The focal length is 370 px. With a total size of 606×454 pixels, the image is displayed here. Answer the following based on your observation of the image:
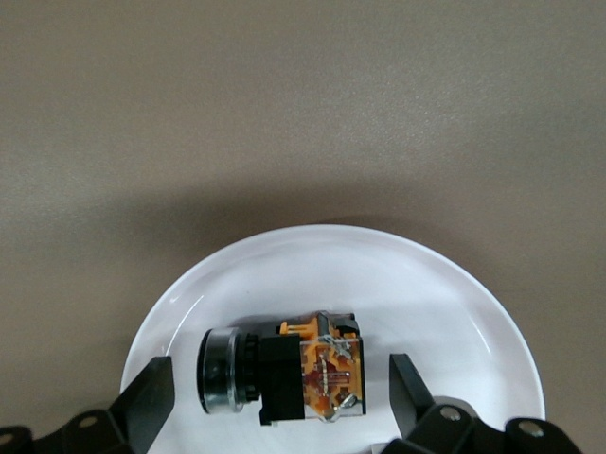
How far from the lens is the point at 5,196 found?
17.0 centimetres

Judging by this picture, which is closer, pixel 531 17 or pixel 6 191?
pixel 531 17

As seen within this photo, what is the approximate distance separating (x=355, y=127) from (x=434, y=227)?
56 mm

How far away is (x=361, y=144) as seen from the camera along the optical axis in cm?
15.9

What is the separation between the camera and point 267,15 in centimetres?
15.2

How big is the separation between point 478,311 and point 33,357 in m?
0.215

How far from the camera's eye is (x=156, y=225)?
0.554 ft

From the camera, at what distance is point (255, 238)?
0.150 meters

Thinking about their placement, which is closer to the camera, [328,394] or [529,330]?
[328,394]

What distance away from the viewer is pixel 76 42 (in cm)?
15.8

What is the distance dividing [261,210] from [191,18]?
0.087m

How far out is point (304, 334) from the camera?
15.5cm

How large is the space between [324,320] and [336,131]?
3.25 inches

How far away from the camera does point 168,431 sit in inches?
6.97

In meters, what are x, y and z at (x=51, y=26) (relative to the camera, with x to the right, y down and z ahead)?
(-0.110, -0.088, 0.157)

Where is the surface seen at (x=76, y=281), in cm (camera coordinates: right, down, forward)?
(-11.0, 2.6, 17.5)

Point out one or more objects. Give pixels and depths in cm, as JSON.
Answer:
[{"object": "orange switch", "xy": [284, 370], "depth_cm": 14.6}]
